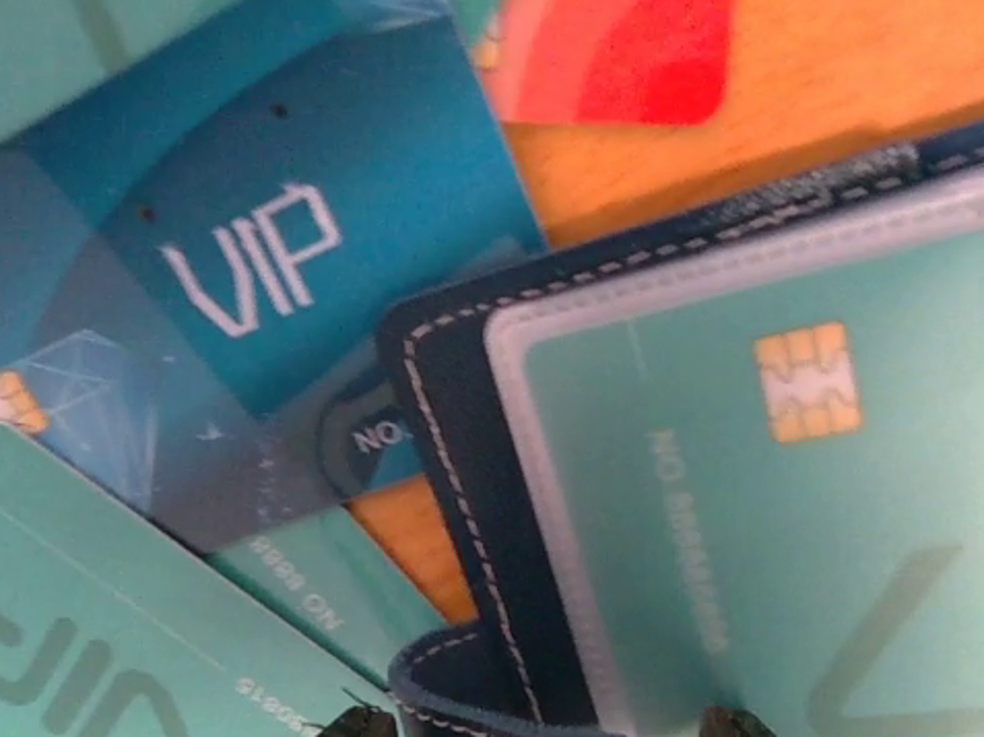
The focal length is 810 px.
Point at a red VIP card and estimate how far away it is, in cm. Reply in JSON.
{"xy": [574, 50], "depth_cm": 7.9}
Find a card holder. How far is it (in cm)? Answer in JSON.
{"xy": [496, 692], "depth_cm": 10.1}
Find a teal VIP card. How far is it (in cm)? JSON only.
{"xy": [830, 494], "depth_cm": 8.0}
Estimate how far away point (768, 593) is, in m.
0.085
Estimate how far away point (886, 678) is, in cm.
8.5
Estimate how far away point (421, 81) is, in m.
0.081
